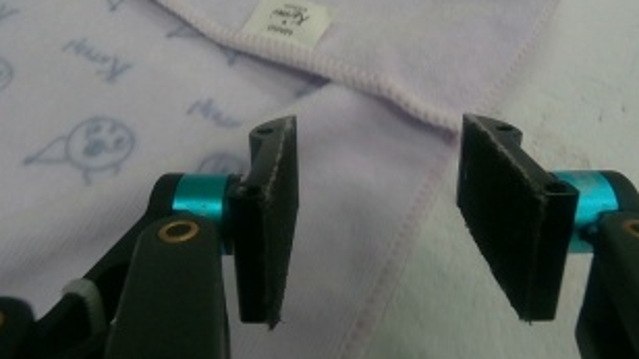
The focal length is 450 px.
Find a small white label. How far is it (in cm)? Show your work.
Location: (285, 19)
Edge pixels: (256, 10), (327, 29)
Apparent size = √((327 - 256)² + (29 - 10)²) = 73 px
Real size ≈ 2.8 cm
Depth = focal length · real size / apparent size = 450 · 2.8 / 73 = 17.3 cm
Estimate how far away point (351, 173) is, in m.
0.136
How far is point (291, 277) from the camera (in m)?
0.118
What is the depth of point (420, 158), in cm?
14.0
